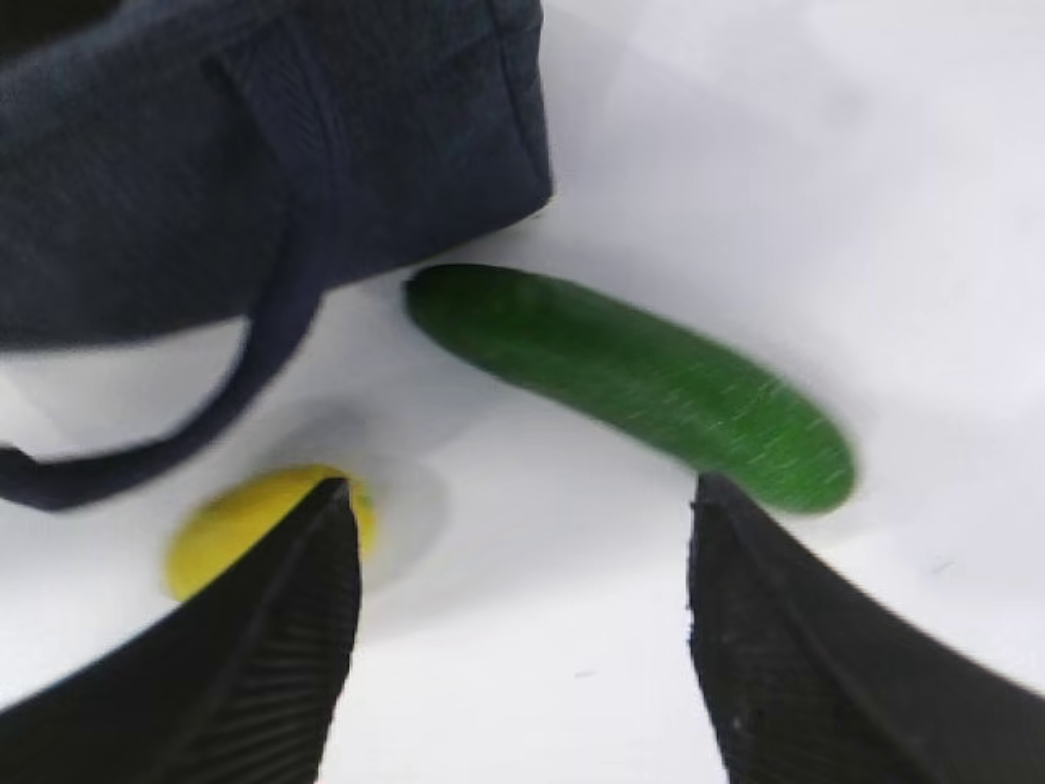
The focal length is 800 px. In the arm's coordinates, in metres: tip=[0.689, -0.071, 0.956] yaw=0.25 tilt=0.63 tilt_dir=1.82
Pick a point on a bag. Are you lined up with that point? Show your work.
Bag: pixel (216, 159)
Where the gripper would land if lowered straight down: (511, 527)
Gap right in the picture ≈ -0.070 m
Gap up in the picture ≈ 0.087 m
Picture right, in the arm's axes = (cos(yaw), sin(yaw)) = (cos(0.25), sin(0.25)) = (0.969, 0.247)
Picture up, in the arm's axes = (-sin(yaw), cos(yaw)) = (-0.247, 0.969)
Move = gap right · picture right + gap up · picture up = -0.070 · (0.969, 0.247) + 0.087 · (-0.247, 0.969) = (-0.089, 0.067) m
Target = tip + move = (0.689, -0.071) + (-0.089, 0.067) = (0.600, -0.004) m
Length of the move = √((-0.089)² + 0.067²) = 0.111 m
Lined up (within 0.02 m)? 0.111 ≥ 0.02, so no
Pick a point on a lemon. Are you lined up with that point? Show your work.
Lemon: pixel (226, 526)
Where the gripper would land if lowered straight down: (511, 527)
Gap right in the picture ≈ -0.089 m
Gap up in the picture ≈ 0.002 m
Picture right, in the arm's axes = (cos(yaw), sin(yaw)) = (cos(0.25), sin(0.25)) = (0.969, 0.247)
Picture up, in the arm's axes = (-sin(yaw), cos(yaw)) = (-0.247, 0.969)
Move = gap right · picture right + gap up · picture up = -0.089 · (0.969, 0.247) + 0.002 · (-0.247, 0.969) = (-0.087, -0.020) m
Target = tip + move = (0.689, -0.071) + (-0.087, -0.020) = (0.602, -0.091) m
Length of the move = √((-0.087)² + (-0.020)²) = 0.089 m
Lined up (within 0.02 m)? 0.089 ≥ 0.02, so no
